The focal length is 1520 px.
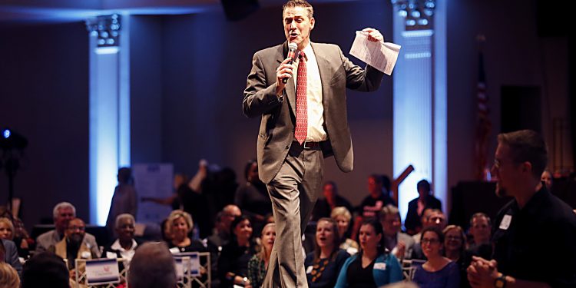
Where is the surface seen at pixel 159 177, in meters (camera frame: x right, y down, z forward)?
(-1.73, 0.46, 20.56)

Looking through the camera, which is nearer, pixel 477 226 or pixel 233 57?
pixel 477 226

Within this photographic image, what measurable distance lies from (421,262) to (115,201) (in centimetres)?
771

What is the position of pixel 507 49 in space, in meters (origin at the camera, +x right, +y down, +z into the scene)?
(2.92, -1.26, 20.28)

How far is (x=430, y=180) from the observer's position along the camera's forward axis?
1827cm

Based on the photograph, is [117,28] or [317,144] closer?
[317,144]

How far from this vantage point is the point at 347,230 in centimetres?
1367

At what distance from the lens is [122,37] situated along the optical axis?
70.9ft

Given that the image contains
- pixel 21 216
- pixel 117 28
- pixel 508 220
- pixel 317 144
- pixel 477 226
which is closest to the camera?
pixel 508 220

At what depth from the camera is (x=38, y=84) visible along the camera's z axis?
22.7m

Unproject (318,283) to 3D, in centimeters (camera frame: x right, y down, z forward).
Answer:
(22, 102, 1112)

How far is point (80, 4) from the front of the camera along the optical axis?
2095cm

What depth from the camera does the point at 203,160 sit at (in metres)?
20.0

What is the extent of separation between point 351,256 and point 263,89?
4270 millimetres

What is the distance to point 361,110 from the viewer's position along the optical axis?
20558 mm

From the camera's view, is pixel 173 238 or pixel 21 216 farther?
pixel 21 216

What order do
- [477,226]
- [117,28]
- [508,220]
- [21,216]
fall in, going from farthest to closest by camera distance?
[117,28] > [21,216] > [477,226] > [508,220]

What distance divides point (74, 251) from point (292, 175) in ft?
18.3

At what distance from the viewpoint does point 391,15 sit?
20.2 m

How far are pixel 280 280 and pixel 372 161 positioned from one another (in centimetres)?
1336

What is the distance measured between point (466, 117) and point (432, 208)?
4.98 metres

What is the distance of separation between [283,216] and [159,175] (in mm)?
13817

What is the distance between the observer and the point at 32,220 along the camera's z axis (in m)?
22.5
